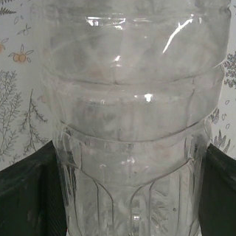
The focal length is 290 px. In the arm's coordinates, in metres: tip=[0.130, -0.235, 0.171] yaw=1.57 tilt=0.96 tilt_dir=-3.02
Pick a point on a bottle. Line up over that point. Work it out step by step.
Bottle: at (131, 110)
Spot straight below the gripper: (132, 138)
Offset right in the picture ≈ 0.011 m
Offset up in the picture ≈ 0.011 m
Picture right, in the arm's axes = (cos(yaw), sin(yaw)) = (cos(1.57), sin(1.57)) = (0.001, 1.000)
Picture up, in the arm's axes = (-sin(yaw), cos(yaw)) = (-1.000, 0.001)
Move = offset right × picture right + offset up × picture up = 0.011 × (0.001, 1.000) + 0.011 × (-1.000, 0.001) = (-0.011, 0.011) m
New position = tip + move = (0.130, -0.235) + (-0.011, 0.011) = (0.119, -0.224) m
Length of the move = √((-0.011)² + 0.011²) = 0.016 m
Lined up before the move (within 0.02 m)? 0.016 < 0.02, so yes
